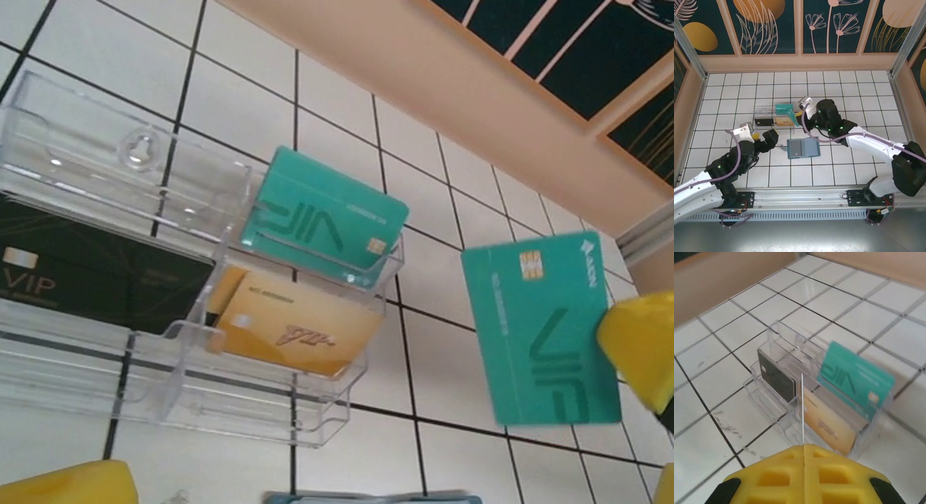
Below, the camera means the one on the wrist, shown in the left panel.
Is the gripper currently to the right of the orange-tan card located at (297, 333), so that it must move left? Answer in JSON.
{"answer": true}
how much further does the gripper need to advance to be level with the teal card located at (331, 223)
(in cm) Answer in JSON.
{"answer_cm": 21.2}
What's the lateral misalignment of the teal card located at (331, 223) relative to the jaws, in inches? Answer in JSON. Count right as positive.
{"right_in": -1.3}
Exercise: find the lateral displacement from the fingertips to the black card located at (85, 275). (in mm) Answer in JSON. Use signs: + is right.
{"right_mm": -138}
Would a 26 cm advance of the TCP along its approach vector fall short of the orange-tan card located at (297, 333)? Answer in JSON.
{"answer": false}
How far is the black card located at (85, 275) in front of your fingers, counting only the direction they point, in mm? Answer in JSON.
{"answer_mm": 145}
